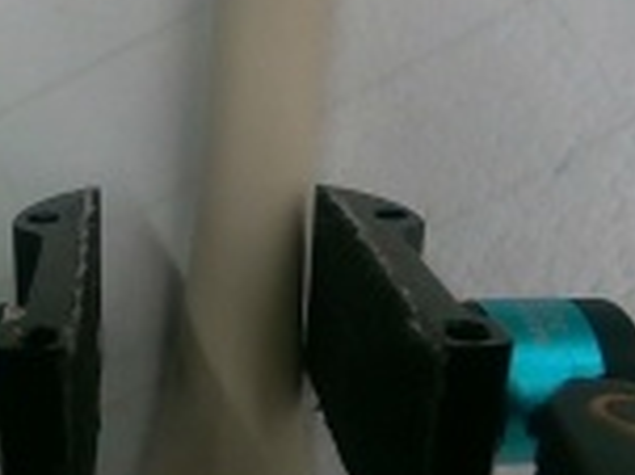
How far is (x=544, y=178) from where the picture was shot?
12.1 centimetres

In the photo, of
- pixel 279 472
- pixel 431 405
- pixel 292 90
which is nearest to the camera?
pixel 431 405

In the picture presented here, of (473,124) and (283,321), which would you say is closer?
(283,321)

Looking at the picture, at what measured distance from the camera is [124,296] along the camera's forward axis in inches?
4.38

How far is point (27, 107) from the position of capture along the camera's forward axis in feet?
0.373

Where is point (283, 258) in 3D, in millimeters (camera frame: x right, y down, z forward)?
(-4, 2, 99)

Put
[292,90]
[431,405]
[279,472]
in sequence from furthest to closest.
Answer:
[292,90] > [279,472] > [431,405]

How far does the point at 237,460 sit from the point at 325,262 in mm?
22

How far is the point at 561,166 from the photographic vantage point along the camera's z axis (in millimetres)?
122

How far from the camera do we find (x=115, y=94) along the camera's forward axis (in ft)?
0.380

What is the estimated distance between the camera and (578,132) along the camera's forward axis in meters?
0.123

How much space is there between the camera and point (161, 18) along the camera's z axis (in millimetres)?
118

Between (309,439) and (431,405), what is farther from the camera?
(309,439)

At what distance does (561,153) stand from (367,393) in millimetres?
52

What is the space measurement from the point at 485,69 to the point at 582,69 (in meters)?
0.012

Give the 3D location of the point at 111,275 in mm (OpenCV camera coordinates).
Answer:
(-26, 5, 111)

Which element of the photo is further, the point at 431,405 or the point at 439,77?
the point at 439,77

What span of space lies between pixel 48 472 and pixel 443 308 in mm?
33

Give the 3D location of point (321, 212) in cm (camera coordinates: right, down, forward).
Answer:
(0.0, -0.3, 9.4)

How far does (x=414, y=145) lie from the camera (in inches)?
4.71

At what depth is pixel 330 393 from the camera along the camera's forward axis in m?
0.092
